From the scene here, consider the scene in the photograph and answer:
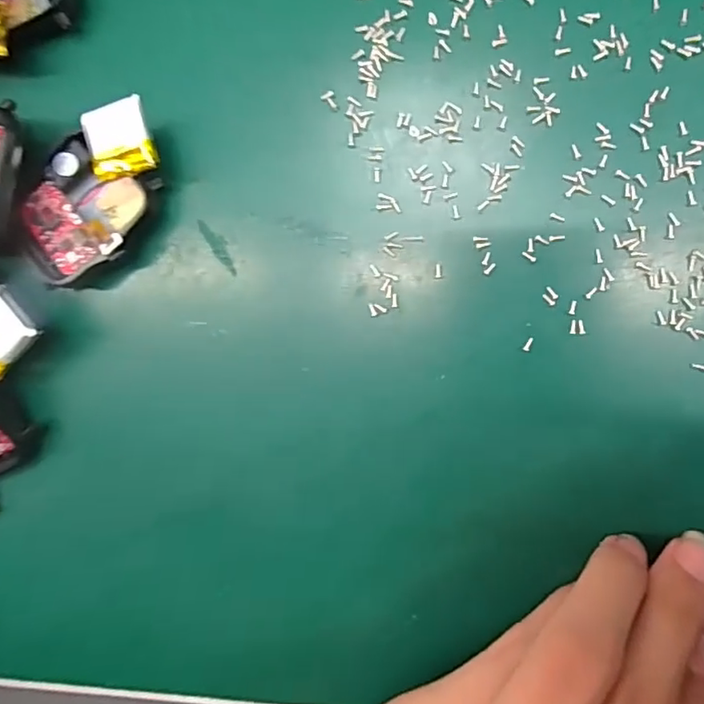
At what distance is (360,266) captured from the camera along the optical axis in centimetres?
17.3

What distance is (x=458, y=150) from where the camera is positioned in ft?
0.537

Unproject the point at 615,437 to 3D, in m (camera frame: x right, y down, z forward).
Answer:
(0.076, 0.024, 0.161)

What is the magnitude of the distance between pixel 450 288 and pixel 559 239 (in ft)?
0.115

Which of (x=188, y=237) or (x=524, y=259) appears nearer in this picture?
(x=524, y=259)

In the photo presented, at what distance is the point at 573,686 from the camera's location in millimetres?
120

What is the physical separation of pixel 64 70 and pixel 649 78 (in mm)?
186

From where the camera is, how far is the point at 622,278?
0.157 m

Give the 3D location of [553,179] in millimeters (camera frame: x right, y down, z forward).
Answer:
(59, -51, 158)

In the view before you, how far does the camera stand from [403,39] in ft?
0.539

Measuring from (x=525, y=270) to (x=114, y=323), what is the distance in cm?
13.1

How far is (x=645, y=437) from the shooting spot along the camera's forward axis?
6.28 inches

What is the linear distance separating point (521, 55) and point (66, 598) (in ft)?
0.721

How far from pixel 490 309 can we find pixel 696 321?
5.8 cm

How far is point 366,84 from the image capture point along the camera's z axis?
0.167 meters

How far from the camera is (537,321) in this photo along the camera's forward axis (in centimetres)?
16.3

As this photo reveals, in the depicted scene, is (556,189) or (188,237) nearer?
(556,189)

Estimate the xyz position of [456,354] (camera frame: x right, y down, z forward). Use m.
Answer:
(0.031, 0.000, 0.169)

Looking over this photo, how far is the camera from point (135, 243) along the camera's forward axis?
0.179 meters

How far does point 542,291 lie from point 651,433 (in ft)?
0.166

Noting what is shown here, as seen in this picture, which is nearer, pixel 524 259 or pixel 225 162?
pixel 524 259
